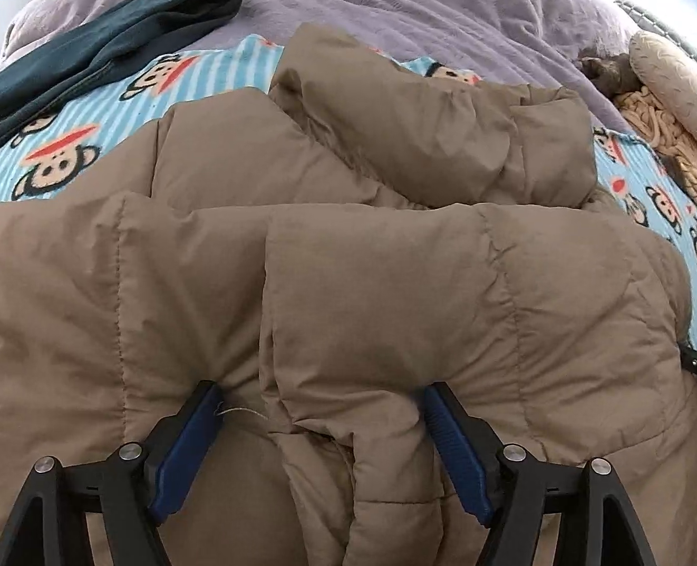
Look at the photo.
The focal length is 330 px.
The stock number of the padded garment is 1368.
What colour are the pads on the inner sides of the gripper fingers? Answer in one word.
Blue

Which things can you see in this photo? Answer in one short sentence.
I can see a brown padded jacket, a striped monkey-print fabric, a purple cover, a dark folded cloth and black gripper fingers.

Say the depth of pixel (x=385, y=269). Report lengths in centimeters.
9.8 cm

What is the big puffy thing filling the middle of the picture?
A padded jacket

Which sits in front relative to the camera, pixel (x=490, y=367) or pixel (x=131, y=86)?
pixel (x=490, y=367)

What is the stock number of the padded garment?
1368

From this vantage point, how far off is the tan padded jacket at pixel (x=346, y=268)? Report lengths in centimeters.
9.7 cm

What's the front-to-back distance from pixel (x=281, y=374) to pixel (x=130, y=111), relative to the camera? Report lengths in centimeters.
9.4 cm

